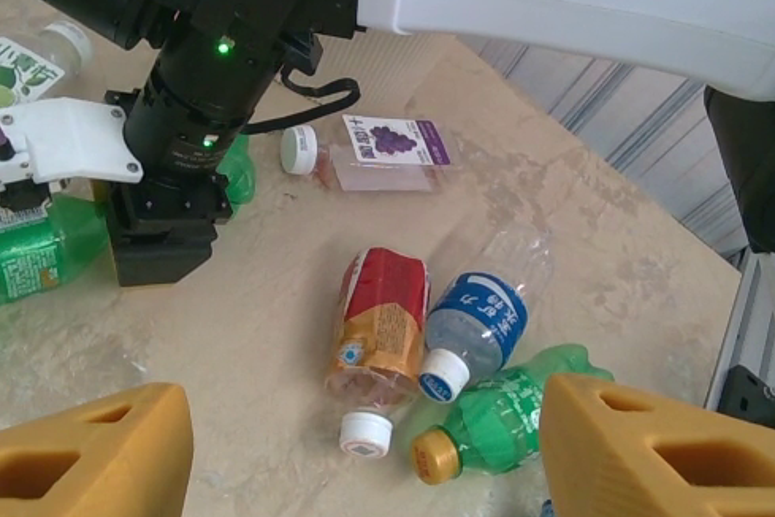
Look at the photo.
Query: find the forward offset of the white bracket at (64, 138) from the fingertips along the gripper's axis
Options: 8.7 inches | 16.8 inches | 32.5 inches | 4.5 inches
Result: 8.7 inches
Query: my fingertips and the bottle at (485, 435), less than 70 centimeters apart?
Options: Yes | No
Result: Yes
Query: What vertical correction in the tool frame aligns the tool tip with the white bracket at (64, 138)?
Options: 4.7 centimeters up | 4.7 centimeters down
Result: 4.7 centimeters down
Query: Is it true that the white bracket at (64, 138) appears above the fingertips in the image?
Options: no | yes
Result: yes
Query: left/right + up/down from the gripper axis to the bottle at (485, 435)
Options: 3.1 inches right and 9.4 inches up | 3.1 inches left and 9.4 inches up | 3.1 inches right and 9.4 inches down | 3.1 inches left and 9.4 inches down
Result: 3.1 inches right and 9.4 inches down
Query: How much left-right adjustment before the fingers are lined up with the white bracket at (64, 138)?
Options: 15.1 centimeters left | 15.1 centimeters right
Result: 15.1 centimeters left
